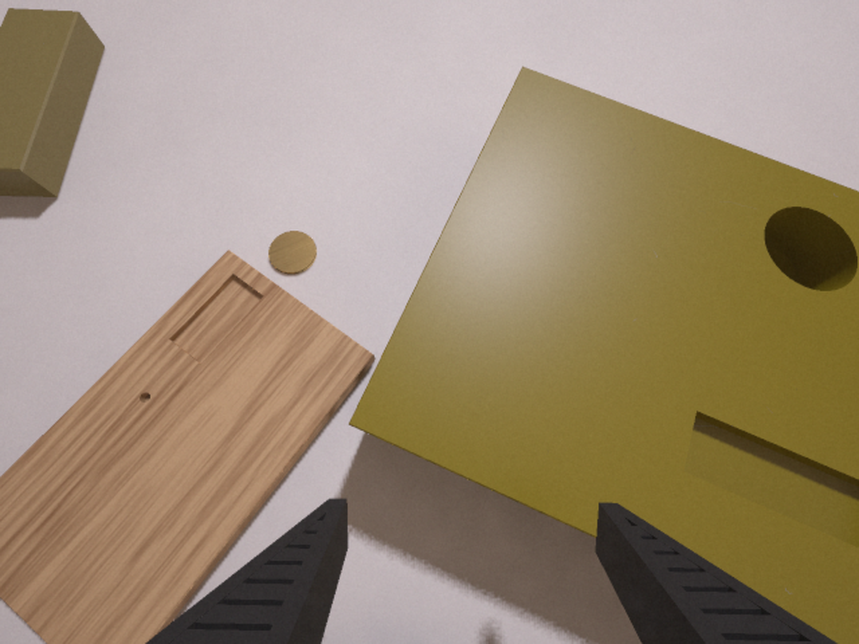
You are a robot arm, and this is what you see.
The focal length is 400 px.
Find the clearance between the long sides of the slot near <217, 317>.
2 cm.
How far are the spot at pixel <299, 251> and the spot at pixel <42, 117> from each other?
14 cm.
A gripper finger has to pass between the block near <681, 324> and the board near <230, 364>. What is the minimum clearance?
1 cm.
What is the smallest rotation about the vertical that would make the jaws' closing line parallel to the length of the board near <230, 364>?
55°.
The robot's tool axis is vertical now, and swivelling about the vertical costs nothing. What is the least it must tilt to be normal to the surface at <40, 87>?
1°.
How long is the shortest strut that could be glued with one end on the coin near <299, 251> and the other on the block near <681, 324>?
6 cm.
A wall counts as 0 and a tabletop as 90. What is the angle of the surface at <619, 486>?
90°.
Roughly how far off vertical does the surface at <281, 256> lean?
90°.
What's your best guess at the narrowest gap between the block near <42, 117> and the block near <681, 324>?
19 cm.
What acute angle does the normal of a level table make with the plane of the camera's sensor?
72°.
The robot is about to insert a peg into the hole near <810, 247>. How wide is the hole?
4 cm.
